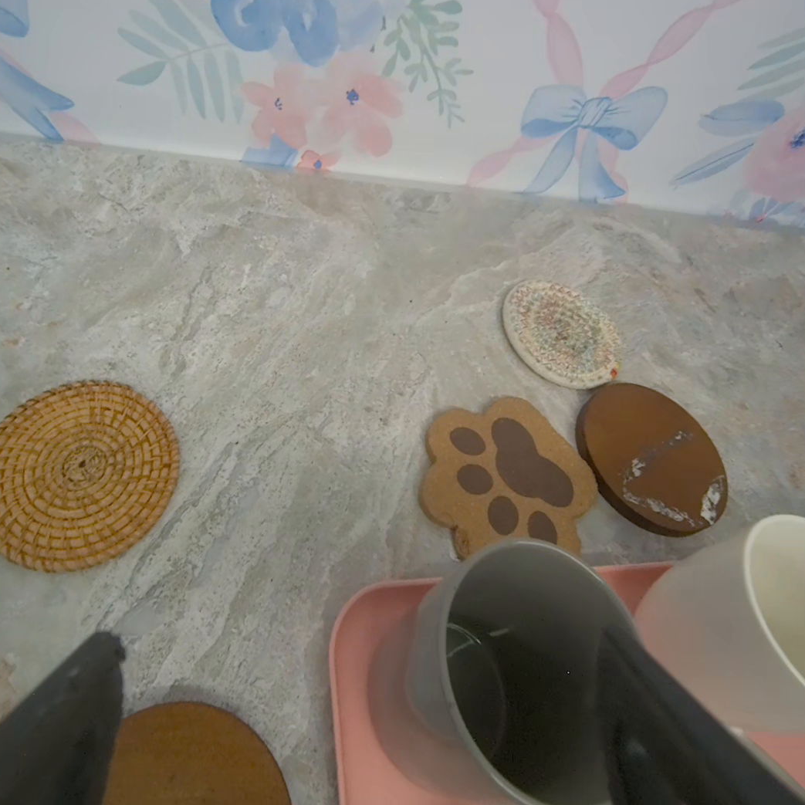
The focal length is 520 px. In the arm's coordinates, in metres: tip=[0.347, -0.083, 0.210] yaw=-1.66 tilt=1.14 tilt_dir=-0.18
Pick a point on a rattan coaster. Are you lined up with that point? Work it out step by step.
Rattan coaster: at (74, 478)
Spot straight below the gripper: (271, 736)
Gap right in the picture ≈ -0.118 m
Gap up in the picture ≈ 0.108 m
Picture right, in the arm's axes = (cos(yaw), sin(yaw)) = (cos(-1.66), sin(-1.66)) = (-0.089, -0.996)
Picture up, in the arm's axes = (-sin(yaw), cos(yaw)) = (0.996, -0.089)
Move = gap right × picture right + gap up × picture up = -0.118 × (-0.089, -0.996) + 0.108 × (0.996, -0.089) = (0.118, 0.108) m
New position = tip + move = (0.347, -0.083) + (0.118, 0.108) = (0.465, 0.025) m
Distance to move = √(0.118² + 0.108²) = 0.160 m
Lined up (within 0.02 m)? 0.160 ≥ 0.02, so no
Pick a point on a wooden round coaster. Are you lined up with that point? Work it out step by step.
Wooden round coaster: at (650, 453)
Spot straight below the gripper: (271, 736)
Gap right in the picture ≈ 0.248 m
Gap up in the picture ≈ 0.154 m
Picture right, in the arm's axes = (cos(yaw), sin(yaw)) = (cos(-1.66), sin(-1.66)) = (-0.089, -0.996)
Picture up, in the arm's axes = (-sin(yaw), cos(yaw)) = (0.996, -0.089)
Move = gap right × picture right + gap up × picture up = 0.248 × (-0.089, -0.996) + 0.154 × (0.996, -0.089) = (0.131, -0.261) m
New position = tip + move = (0.347, -0.083) + (0.131, -0.261) = (0.478, -0.344) m
Distance to move = √(0.131² + (-0.261)²) = 0.292 m
Lined up (within 0.02 m)? 0.292 ≥ 0.02, so no
